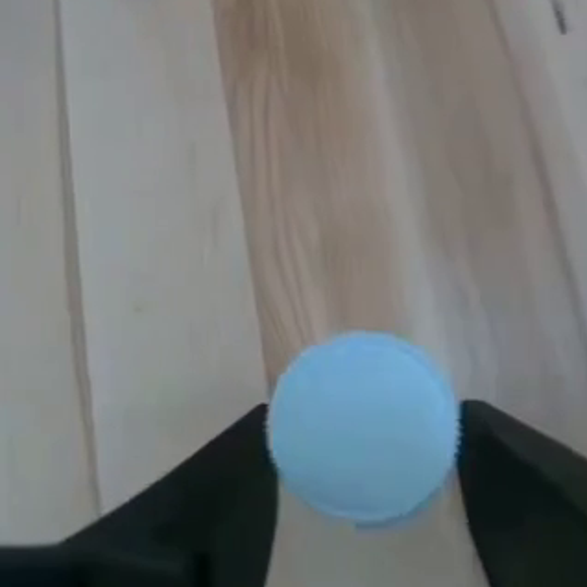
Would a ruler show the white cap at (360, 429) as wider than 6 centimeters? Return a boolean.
false
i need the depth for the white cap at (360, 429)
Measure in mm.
80
